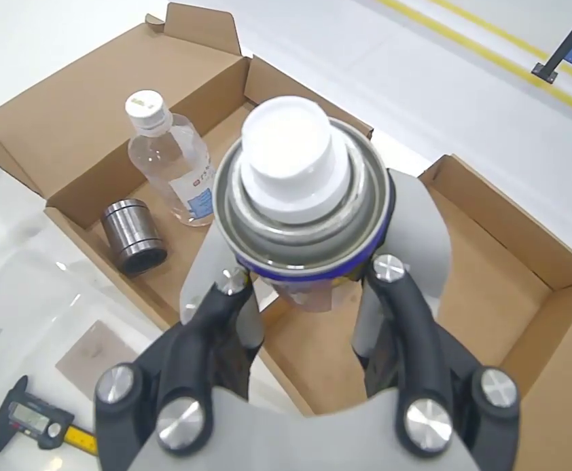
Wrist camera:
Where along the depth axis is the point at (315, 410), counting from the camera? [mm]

Seen from the camera, the point at (315, 410) lies at a depth of 335 mm.

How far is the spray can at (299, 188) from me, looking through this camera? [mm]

The camera is separated from the spray can at (299, 188) by 64 mm.

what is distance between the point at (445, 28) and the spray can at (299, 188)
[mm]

The vector from the point at (445, 28) to the spray can at (299, 188) has a length of 2272 mm.

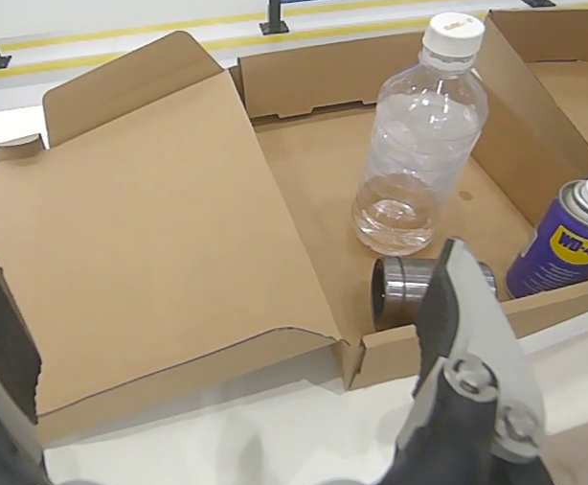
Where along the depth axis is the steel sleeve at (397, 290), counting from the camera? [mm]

Seen from the camera, the steel sleeve at (397, 290) lies at a depth of 315 mm.

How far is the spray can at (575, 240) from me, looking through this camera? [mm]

The camera is separated from the spray can at (575, 240) by 309 mm.

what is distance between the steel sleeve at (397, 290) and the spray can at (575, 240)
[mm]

The vector from the steel sleeve at (397, 290) to the spray can at (575, 240) has a length of 110 mm.

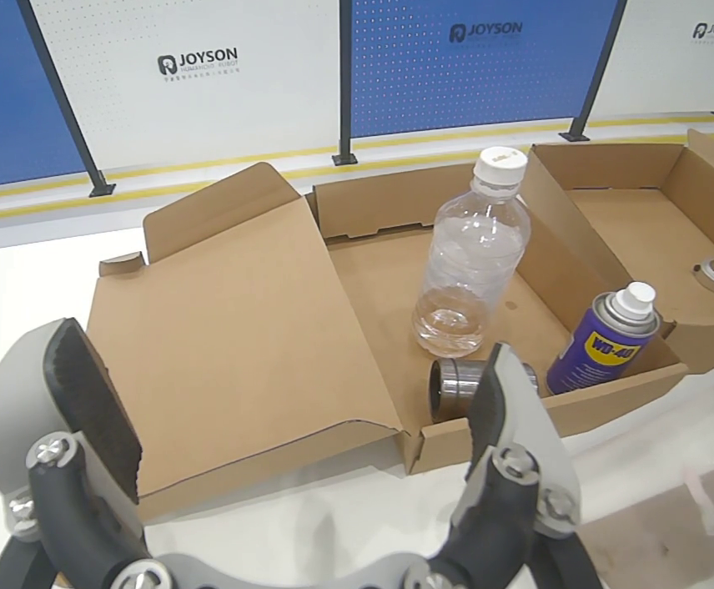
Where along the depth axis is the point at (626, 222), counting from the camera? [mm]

Seen from the camera, the point at (626, 222) lies at a depth of 558 mm.

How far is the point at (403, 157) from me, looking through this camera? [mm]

The camera is separated from the point at (403, 157) by 2383 mm.

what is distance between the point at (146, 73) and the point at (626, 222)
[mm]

The vector from the point at (146, 73) to the point at (626, 222) has a length of 2155 mm.

